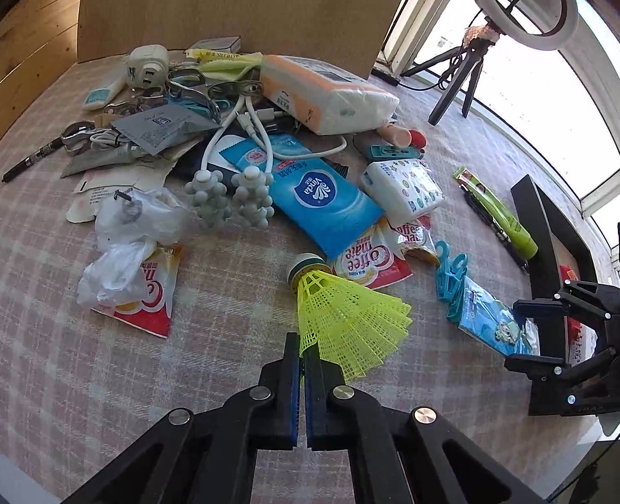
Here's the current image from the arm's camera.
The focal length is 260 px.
measured depth of the massager	14 cm
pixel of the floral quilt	Can't see any floral quilt
the spot at 382,157 observed depth	23 cm
pixel of the large tissue pack	328,94
